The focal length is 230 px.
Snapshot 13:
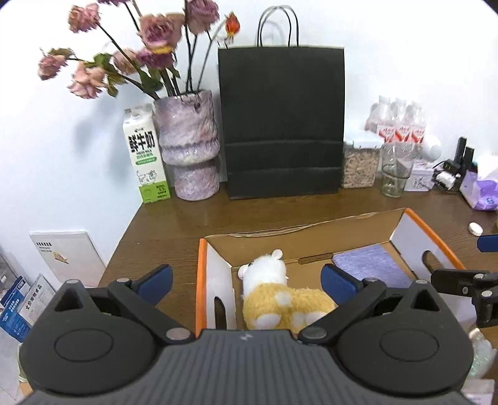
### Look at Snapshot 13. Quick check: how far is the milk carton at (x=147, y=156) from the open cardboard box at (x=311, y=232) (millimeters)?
Approximately 390 millimetres

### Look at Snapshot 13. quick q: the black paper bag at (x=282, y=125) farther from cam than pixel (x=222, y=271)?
Yes

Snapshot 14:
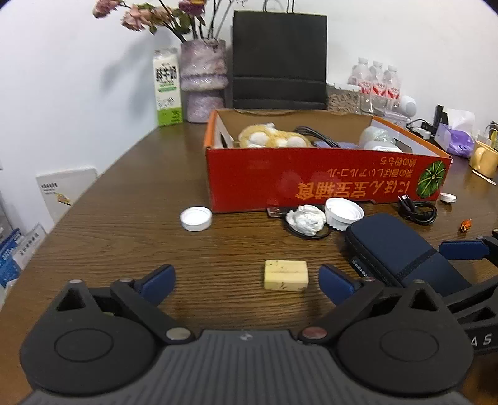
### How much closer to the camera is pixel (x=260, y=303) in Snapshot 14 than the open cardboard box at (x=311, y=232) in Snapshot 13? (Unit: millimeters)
167 millimetres

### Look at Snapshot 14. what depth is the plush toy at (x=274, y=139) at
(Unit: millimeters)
Approximately 306 millimetres

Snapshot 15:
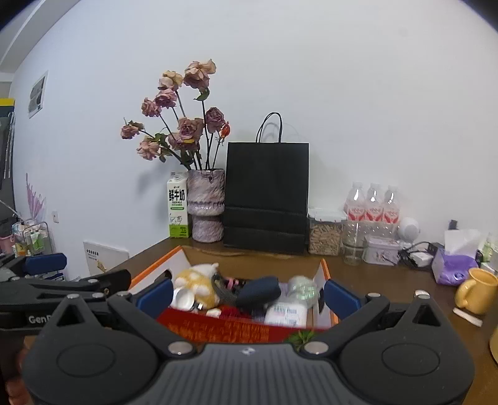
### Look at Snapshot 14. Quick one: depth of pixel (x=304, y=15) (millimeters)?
Approximately 441 millimetres

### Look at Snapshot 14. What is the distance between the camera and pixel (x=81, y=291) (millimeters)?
Approximately 73 millimetres

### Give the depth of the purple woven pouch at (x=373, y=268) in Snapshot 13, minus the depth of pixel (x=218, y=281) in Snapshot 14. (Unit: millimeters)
131 millimetres

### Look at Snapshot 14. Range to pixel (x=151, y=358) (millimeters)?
Approximately 46 millimetres

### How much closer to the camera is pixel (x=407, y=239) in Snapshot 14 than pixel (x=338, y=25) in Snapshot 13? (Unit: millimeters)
240 millimetres

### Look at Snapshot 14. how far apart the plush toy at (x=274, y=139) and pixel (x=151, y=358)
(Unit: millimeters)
Approximately 298 millimetres

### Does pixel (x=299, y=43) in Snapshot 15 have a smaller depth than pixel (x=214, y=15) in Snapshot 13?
No

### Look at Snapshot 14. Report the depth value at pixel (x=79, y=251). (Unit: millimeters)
Approximately 191 millimetres

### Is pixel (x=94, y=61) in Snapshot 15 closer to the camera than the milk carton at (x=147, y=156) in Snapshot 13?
No

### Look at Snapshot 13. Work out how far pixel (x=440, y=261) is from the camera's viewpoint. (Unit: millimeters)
Approximately 238 millimetres

